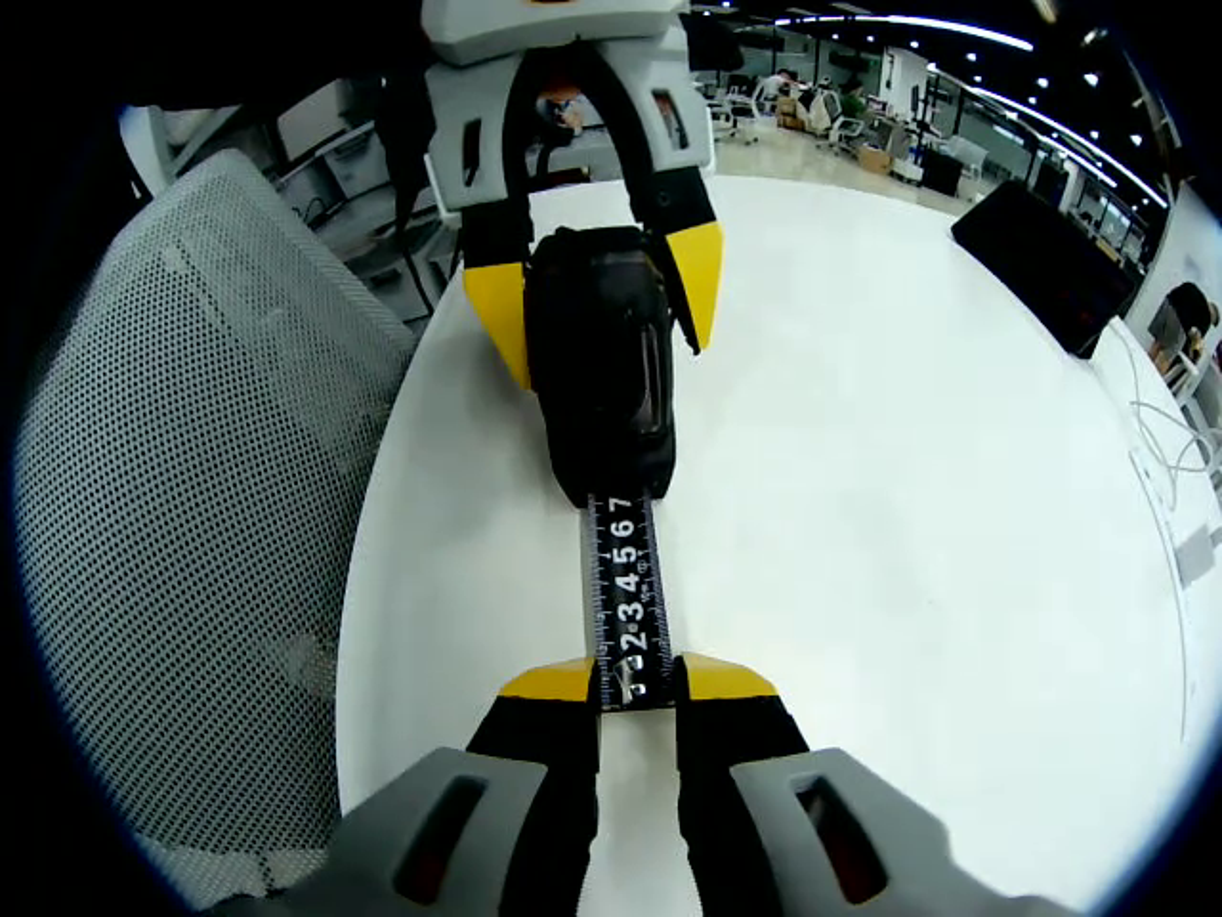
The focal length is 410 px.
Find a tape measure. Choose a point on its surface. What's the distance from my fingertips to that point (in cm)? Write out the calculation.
Where the fingertips would meet: pixel (638, 656), depth ≈ 12.5 cm
Tape measure: pixel (634, 658), depth ≈ 11.6 cm
Forward = object depth - fingertip depth = 11.6 - 12.5 = -0.9 cm
Right of the fingertips ≈ -0.2 cm
Down from the fingertips ≈ -0.4 cm
Distance = √(forward² + right² + down²) = √((-0.9)² + (-0.2)² + (-0.4)²) = 1.0 cm
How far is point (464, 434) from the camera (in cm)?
18.8
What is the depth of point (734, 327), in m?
0.22
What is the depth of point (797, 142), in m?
3.14
